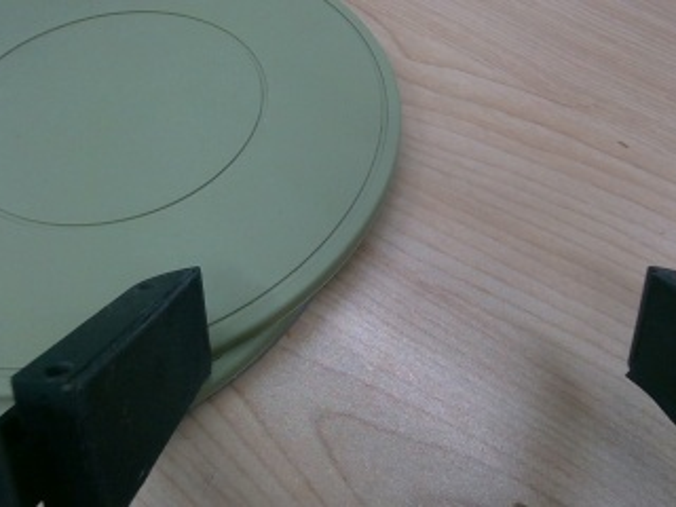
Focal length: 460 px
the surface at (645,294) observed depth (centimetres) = 7.7
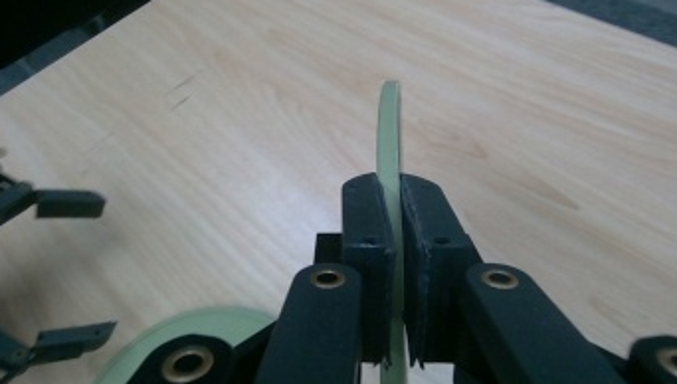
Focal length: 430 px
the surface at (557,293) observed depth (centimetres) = 25.9
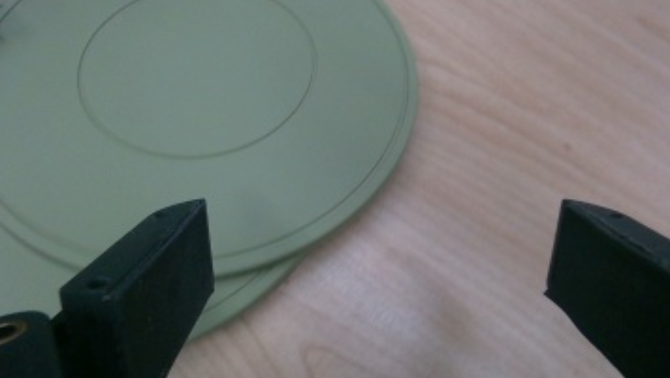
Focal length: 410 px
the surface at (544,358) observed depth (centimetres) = 12.6
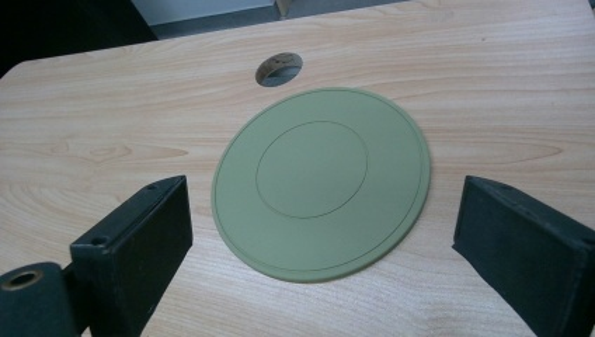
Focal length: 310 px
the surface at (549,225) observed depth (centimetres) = 6.4
